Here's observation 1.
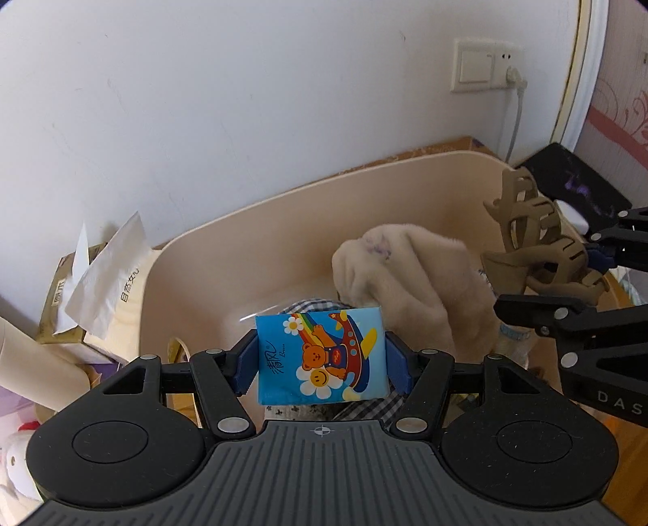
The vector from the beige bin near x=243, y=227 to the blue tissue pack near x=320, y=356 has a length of 12 centimeters.
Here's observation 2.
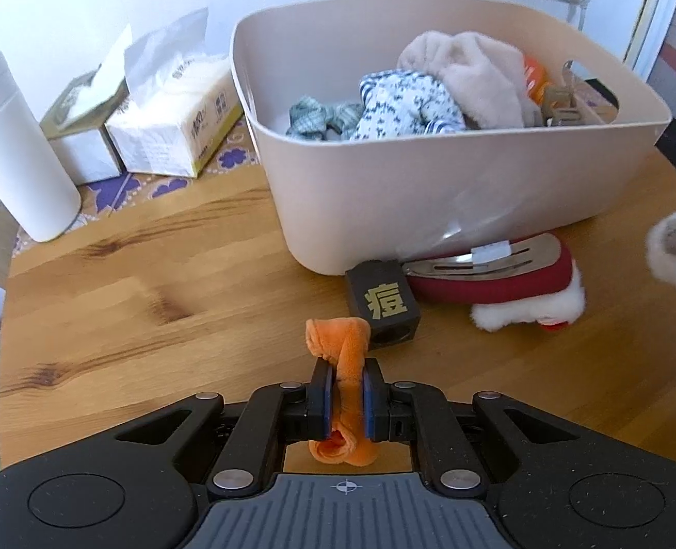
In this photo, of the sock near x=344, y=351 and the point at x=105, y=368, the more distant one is the point at x=105, y=368.
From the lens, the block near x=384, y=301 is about 21 centimeters away.
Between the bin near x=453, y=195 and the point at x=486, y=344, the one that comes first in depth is the bin near x=453, y=195.
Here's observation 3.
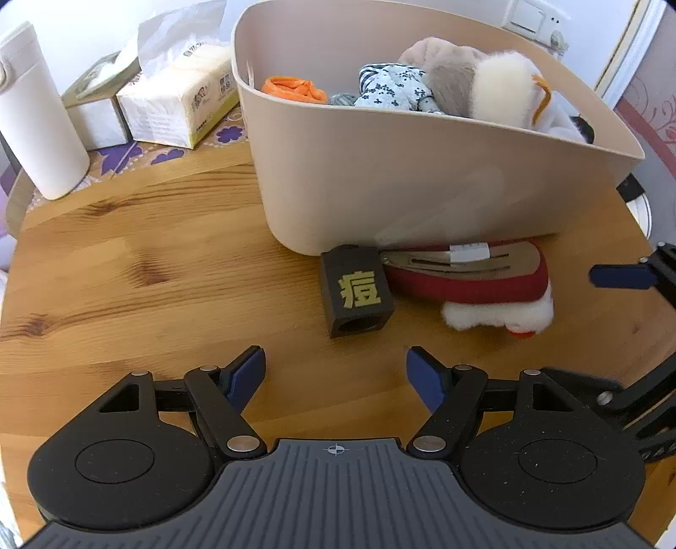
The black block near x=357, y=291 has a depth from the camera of 16 centimeters.
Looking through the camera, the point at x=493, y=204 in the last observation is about 16 centimeters away.
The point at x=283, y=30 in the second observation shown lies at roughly 27 centimeters from the camera.
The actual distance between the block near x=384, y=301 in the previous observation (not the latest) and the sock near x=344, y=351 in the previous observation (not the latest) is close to 9 centimeters.
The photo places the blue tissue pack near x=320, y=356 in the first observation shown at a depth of 12 centimeters.
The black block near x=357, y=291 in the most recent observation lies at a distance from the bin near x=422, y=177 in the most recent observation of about 7 centimeters.
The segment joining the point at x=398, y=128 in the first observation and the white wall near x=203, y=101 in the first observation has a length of 24 centimeters.
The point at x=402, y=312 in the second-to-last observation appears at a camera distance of 21 centimeters.
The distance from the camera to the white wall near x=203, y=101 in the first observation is 26 centimeters.
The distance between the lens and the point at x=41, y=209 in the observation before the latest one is 26 centimeters.
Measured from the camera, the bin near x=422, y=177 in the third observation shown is 13 centimeters away.
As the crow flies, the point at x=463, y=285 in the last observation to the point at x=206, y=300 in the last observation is 16 centimeters.
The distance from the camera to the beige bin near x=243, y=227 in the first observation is 20 centimeters.
